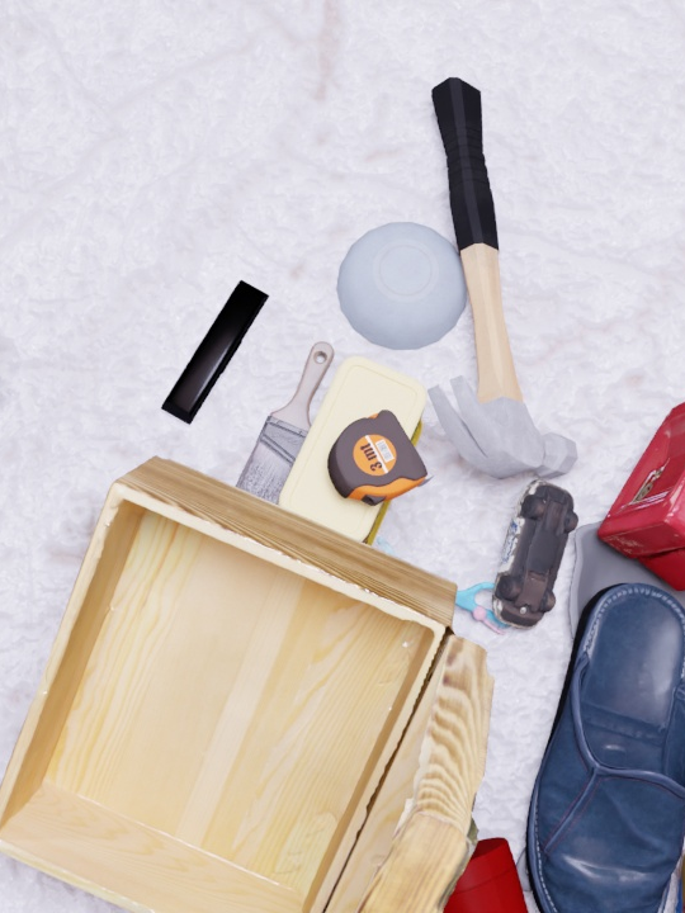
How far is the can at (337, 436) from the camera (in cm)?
85.7
